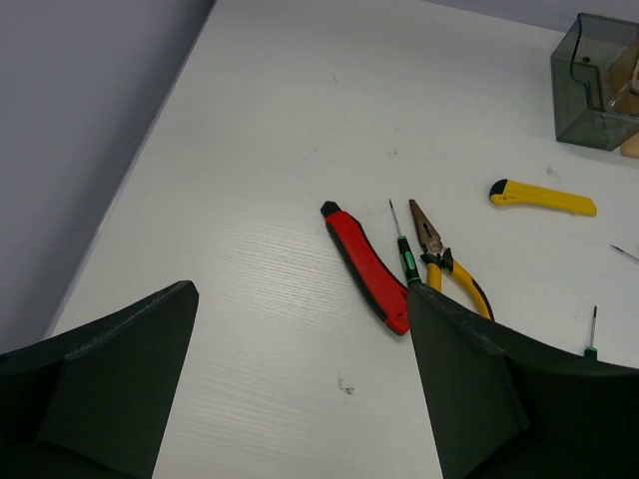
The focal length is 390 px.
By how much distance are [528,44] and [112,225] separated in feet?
1.95

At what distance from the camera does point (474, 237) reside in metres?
0.42

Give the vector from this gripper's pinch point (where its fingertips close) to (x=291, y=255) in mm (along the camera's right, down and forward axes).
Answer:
(-19, -7, 255)

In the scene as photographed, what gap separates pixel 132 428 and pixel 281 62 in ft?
1.63

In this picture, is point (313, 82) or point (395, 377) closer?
point (395, 377)

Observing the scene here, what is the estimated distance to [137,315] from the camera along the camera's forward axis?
0.11 meters

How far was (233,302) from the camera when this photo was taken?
382 millimetres

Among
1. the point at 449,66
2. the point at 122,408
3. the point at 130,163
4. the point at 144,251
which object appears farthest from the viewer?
the point at 449,66

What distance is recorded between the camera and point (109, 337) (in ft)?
0.29

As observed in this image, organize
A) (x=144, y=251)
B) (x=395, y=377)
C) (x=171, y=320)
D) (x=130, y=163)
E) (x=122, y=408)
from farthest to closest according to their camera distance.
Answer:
1. (x=130, y=163)
2. (x=144, y=251)
3. (x=395, y=377)
4. (x=171, y=320)
5. (x=122, y=408)

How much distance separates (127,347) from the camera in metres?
0.10

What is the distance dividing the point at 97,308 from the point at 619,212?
57.7 cm

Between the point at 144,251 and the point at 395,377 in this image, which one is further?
the point at 144,251

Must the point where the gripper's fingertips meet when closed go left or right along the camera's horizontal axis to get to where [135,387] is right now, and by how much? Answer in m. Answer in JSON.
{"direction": "left", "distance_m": 0.041}

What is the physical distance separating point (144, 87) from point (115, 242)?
22.1 centimetres

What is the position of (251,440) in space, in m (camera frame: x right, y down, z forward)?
(-0.056, 0.169, 0.337)

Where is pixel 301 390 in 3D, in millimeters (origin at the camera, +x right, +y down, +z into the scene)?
(-13, 132, 355)

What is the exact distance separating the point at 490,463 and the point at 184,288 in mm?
105

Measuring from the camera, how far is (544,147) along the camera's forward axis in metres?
0.48

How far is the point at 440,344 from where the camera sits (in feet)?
0.37

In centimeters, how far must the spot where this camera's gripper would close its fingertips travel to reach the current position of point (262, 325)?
23.8

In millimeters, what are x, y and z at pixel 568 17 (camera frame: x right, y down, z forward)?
(370, -334, 563)

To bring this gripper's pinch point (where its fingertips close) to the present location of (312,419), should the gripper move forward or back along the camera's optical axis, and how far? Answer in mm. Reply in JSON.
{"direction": "forward", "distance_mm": 197}

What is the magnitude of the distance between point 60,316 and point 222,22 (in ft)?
1.38

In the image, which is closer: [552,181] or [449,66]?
[552,181]

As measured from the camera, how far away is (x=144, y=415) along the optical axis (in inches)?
4.19

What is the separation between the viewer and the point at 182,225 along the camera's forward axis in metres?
0.41
